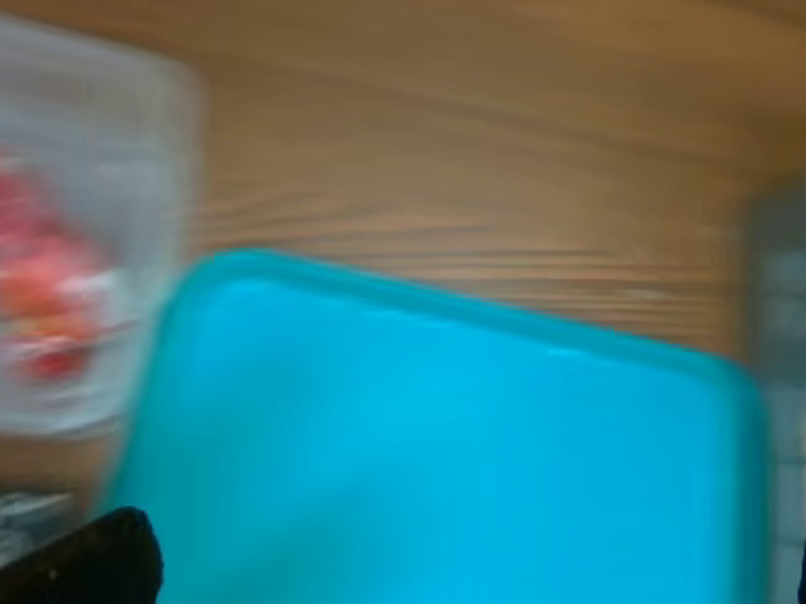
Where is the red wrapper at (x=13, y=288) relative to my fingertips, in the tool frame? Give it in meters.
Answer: 0.257 metres left, 0.080 metres down and 0.263 metres forward
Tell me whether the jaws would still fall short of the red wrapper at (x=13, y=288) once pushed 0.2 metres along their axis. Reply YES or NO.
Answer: YES
